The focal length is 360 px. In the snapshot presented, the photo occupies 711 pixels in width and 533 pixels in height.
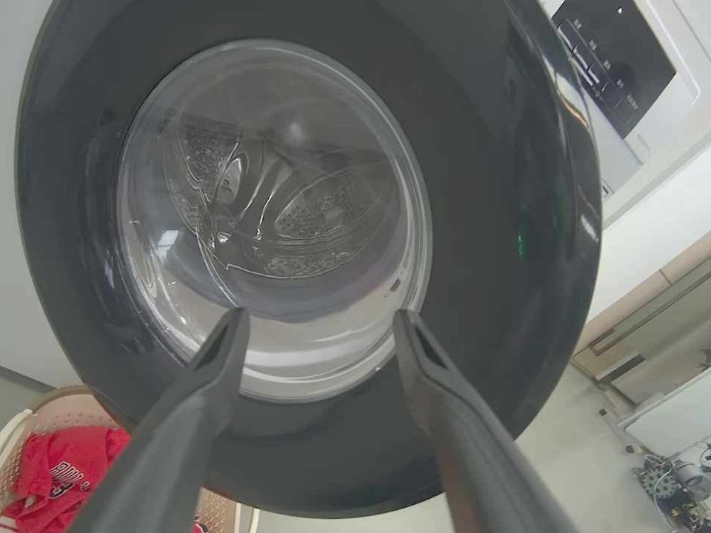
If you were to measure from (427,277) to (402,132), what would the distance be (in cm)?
8.0

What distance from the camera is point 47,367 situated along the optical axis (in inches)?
15.86

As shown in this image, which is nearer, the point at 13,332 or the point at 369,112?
the point at 369,112

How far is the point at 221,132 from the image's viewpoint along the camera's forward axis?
223 millimetres

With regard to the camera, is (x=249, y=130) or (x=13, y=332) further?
(x=13, y=332)

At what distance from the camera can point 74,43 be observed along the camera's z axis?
16.8cm

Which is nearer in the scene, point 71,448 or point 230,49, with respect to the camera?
point 230,49

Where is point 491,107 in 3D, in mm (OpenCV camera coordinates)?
(58, -67, 158)

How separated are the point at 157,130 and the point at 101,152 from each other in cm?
3.6

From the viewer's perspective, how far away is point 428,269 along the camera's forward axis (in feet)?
0.688

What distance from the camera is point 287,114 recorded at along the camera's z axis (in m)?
0.210

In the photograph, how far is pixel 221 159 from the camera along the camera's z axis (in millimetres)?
231

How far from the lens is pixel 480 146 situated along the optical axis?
16.9 centimetres

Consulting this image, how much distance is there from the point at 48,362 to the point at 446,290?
470 mm

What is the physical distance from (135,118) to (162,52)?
44 millimetres

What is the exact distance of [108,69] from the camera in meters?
0.181

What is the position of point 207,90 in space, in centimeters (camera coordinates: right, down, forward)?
(-8.7, -10.4, 20.7)

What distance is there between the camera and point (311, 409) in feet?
0.778

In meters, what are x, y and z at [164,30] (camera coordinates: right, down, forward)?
(-0.099, -0.123, 0.177)

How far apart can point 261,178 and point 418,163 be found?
10.3 centimetres

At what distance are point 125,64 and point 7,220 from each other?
247 millimetres

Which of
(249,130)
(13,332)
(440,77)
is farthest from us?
(13,332)

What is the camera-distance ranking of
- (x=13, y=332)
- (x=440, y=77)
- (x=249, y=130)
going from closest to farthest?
(x=440, y=77) → (x=249, y=130) → (x=13, y=332)
